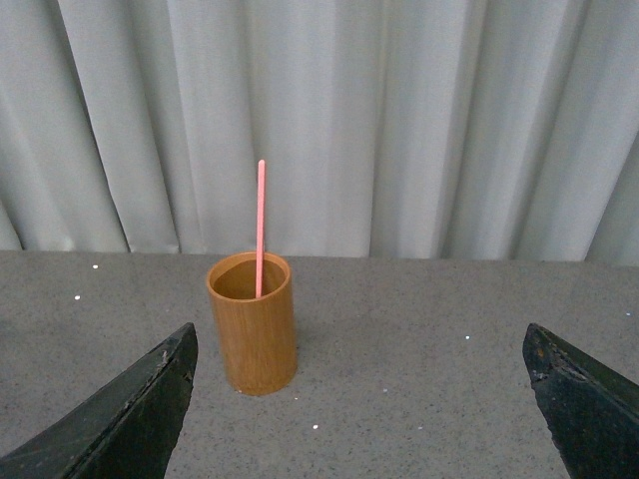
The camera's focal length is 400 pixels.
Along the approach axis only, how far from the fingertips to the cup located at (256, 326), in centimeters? 20.4
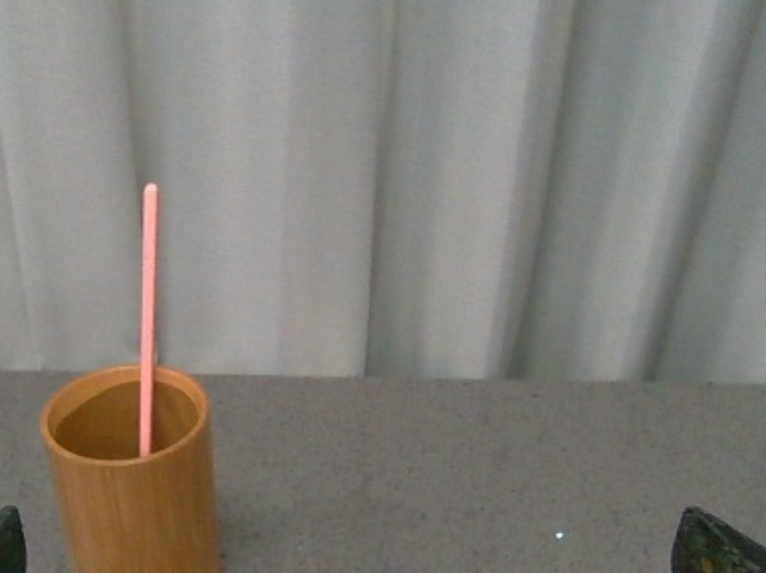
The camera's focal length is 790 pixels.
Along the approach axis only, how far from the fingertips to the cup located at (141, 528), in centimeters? 20.4
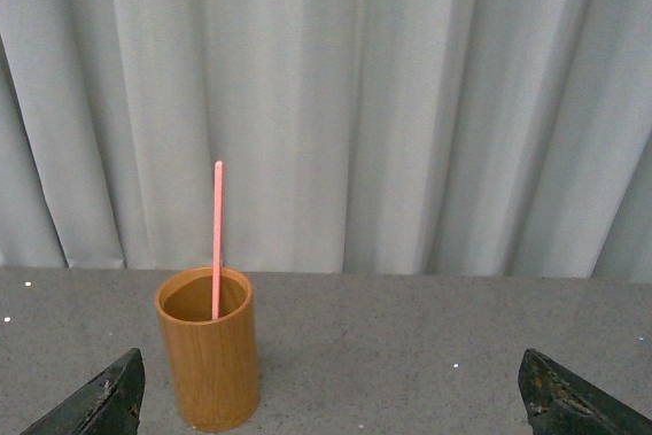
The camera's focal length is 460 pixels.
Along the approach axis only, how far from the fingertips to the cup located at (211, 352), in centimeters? 20.2
